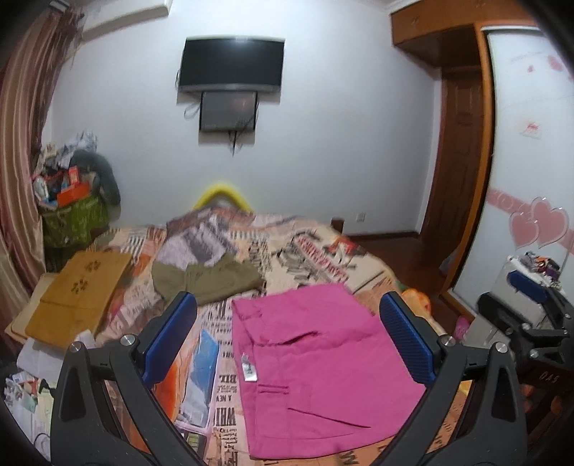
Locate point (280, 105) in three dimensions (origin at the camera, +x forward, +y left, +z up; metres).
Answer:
(1.463, 0.055, 0.938)

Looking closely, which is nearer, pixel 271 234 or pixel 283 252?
pixel 283 252

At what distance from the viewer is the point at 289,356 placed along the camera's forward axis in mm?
349

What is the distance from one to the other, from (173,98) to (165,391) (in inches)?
66.20

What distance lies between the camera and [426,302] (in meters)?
0.544

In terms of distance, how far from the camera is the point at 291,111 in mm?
1501

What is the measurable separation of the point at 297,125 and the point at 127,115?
1341 millimetres

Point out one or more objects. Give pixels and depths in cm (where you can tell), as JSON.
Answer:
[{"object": "TV", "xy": [231, 62], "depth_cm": 117.5}, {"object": "printed bedspread", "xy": [316, 251], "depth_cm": 76.4}, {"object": "tan folded cloth", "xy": [79, 297]}, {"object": "wardrobe", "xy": [530, 179]}]

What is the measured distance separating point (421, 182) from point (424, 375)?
2.580 meters

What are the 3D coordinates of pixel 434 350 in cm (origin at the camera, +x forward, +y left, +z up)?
(6.2, -5.7, -4.6)

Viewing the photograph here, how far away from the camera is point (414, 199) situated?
2.185 m

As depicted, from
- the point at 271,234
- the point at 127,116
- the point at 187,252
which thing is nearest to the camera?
the point at 187,252

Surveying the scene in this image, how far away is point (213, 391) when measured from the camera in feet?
0.825

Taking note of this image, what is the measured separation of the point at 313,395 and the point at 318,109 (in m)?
1.769

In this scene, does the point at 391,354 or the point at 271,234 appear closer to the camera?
the point at 391,354

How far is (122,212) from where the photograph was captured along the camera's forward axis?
1429mm

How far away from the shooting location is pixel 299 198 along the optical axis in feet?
5.953

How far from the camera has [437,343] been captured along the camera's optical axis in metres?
0.065
